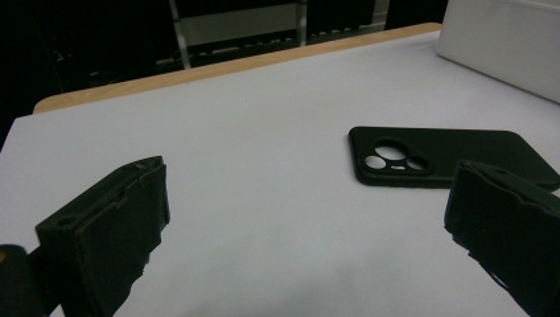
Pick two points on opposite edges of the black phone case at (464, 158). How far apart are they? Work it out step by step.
Physical span ≈ 16.4 cm
Opposite edges: (353, 156), (546, 161)
Span in pixels = √((546 - 353)² + (161 - 156)²) = 193 px
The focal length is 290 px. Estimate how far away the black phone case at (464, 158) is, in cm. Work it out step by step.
Depth = focal length × physical span / span in pixels = 290 × 16.4 / 193 = 24.6 cm
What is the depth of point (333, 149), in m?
0.28
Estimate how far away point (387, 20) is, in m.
1.48
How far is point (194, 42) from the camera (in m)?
1.62
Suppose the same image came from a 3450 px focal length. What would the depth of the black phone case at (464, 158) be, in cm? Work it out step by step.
Depth = focal length × physical span / span in pixels = 3450 × 16.4 / 193 = 293.2 cm
